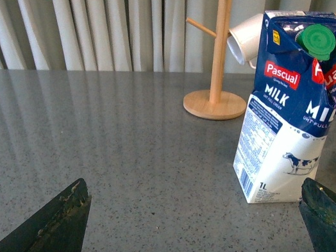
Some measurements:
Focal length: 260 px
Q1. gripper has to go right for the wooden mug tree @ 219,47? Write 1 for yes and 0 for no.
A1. 1

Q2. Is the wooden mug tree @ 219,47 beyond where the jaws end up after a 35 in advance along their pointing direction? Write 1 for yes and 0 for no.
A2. 0

